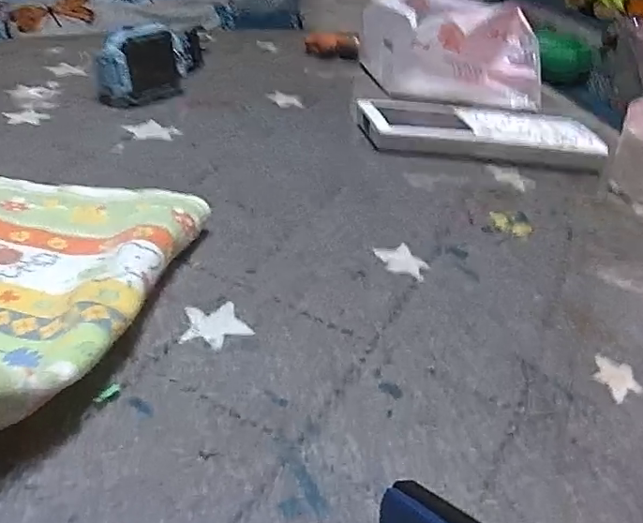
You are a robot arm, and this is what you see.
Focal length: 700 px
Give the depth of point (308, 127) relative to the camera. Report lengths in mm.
389 millimetres
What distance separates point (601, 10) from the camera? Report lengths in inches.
72.0 inches
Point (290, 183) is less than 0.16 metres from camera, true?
no
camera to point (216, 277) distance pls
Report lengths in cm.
24.6 centimetres
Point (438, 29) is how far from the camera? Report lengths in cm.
44.5 centimetres
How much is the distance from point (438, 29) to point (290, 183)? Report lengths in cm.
19.7 centimetres
